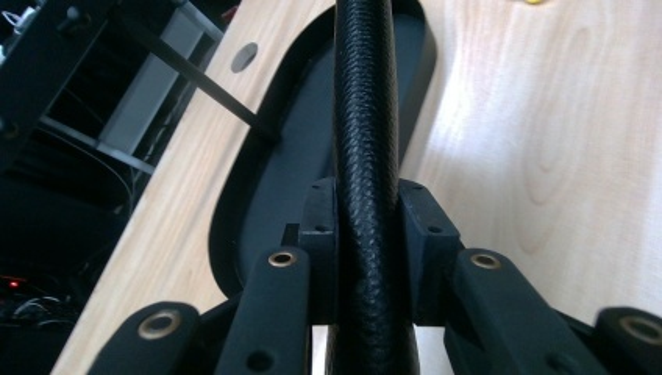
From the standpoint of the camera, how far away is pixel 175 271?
352 millimetres

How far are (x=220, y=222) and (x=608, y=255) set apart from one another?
274 mm

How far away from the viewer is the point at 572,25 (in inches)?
8.91

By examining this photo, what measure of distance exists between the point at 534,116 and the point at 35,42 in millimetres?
286

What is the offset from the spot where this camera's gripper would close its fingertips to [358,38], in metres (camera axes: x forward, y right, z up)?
(0.007, 0.000, 0.061)

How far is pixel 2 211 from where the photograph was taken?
1.231m

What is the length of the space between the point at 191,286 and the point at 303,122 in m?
0.194

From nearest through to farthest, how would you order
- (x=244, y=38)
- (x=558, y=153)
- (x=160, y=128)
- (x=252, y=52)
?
(x=558, y=153) → (x=252, y=52) → (x=244, y=38) → (x=160, y=128)

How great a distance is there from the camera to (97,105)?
1471 millimetres

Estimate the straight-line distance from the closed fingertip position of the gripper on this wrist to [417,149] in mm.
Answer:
155

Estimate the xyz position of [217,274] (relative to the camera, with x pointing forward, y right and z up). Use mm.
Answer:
(275, -92, -70)

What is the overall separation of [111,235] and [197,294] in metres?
1.451

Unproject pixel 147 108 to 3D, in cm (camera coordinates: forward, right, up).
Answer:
(148.4, -81.0, 34.9)

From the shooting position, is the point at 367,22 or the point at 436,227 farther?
the point at 367,22

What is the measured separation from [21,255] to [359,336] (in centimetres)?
189.1

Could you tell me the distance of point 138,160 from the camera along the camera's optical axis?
150.0 centimetres

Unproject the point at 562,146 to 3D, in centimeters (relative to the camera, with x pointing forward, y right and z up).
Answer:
(20.0, 13.8, 2.5)

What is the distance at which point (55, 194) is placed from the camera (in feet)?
4.099

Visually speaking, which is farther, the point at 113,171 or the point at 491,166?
the point at 113,171

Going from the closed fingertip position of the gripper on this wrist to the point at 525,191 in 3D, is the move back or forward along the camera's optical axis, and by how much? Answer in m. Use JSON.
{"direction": "forward", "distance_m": 0.088}

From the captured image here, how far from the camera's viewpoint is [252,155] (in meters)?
0.329

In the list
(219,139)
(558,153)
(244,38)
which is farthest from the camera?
(244,38)

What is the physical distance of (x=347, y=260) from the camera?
0.291 feet

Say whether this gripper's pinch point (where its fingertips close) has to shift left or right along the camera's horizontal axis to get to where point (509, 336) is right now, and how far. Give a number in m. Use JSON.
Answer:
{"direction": "right", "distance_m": 0.017}

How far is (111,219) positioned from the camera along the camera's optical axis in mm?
1422

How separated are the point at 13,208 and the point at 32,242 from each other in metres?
0.219
